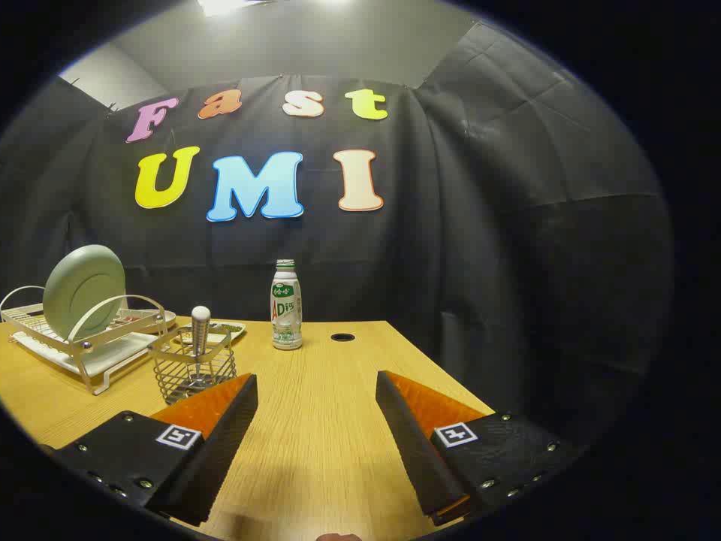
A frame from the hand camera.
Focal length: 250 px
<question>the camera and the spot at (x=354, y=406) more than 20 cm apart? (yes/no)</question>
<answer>Yes.</answer>
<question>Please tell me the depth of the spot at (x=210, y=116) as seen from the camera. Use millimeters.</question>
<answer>Roughly 720 mm.</answer>
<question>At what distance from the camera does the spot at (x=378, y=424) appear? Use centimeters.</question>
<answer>Roughly 21 cm.</answer>
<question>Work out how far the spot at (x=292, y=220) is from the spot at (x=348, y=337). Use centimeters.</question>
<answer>Roughly 49 cm.</answer>
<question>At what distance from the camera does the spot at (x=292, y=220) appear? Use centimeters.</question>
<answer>Roughly 79 cm.</answer>
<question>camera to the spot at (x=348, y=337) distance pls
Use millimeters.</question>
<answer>Roughly 554 mm.</answer>
